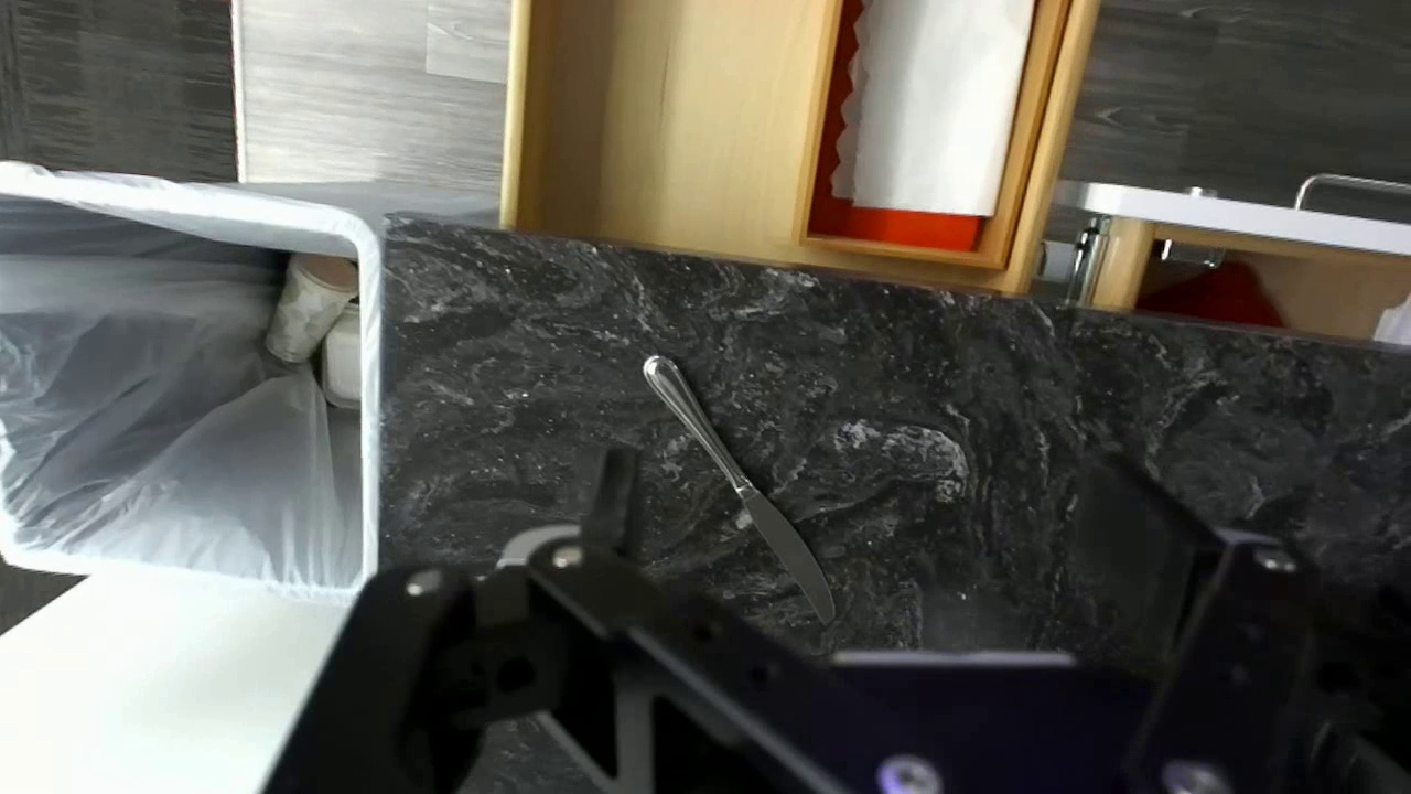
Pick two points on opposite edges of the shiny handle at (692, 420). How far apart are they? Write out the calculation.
Actual size ~ 11.1 cm
Edges: (650, 357), (742, 495)
Size in the image = sqrt((742 - 650)**2 + (495 - 357)**2) = 166 px
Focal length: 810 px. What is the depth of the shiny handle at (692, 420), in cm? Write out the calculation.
Distance from the camera = focal length * actual size / size in the image = 810 * 11.1 / 166 = 54.2 cm
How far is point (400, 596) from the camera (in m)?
0.10
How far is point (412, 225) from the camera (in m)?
0.50
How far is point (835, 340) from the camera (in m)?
0.52
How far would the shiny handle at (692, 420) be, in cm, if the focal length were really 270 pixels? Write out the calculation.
Distance from the camera = focal length * actual size / size in the image = 270 * 11.1 / 166 = 18.1 cm
